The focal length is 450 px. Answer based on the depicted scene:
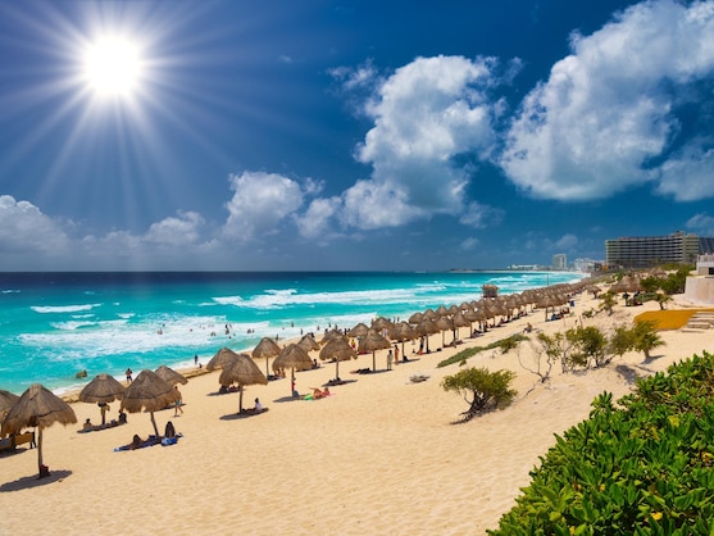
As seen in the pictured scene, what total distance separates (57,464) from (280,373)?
11902 mm

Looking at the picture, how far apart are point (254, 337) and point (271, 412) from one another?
22289 millimetres

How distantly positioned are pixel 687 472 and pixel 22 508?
11.3 metres

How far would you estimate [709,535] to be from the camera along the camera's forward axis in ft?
7.27

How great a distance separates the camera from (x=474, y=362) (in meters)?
18.2

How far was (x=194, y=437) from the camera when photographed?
13.1 m

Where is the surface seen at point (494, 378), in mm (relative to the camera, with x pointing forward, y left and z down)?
(11094, -3409, 2762)

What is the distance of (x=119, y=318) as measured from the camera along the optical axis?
5101 cm

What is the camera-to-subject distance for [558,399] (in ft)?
33.4

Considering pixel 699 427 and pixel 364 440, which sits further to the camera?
pixel 364 440

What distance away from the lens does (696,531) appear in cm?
226

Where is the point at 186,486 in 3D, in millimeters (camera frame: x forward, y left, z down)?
(8914, 3323, 4277)

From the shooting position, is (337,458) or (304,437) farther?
(304,437)

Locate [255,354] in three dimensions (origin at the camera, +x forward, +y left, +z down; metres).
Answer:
(20.47, 4.55, 3.92)

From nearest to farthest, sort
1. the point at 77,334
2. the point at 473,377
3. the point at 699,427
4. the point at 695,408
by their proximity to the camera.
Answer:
the point at 699,427
the point at 695,408
the point at 473,377
the point at 77,334

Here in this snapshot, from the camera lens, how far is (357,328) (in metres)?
26.4

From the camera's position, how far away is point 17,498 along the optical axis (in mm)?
9933

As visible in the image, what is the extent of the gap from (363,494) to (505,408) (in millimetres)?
5169

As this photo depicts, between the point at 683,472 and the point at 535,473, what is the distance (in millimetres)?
969

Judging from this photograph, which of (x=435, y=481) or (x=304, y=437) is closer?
(x=435, y=481)

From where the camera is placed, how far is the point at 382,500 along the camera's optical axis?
6.73 m

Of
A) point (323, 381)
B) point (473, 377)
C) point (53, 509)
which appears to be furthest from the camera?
point (323, 381)

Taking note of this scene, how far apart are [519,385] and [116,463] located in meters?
10.9
